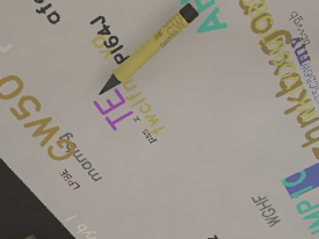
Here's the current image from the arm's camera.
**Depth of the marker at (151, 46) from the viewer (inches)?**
11.5 inches

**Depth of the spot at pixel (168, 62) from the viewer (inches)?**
12.3 inches

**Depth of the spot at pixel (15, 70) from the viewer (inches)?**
12.0 inches

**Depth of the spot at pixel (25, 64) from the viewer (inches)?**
11.9 inches

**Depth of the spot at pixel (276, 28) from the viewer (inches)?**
12.1 inches

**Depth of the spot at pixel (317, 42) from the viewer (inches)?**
12.4 inches

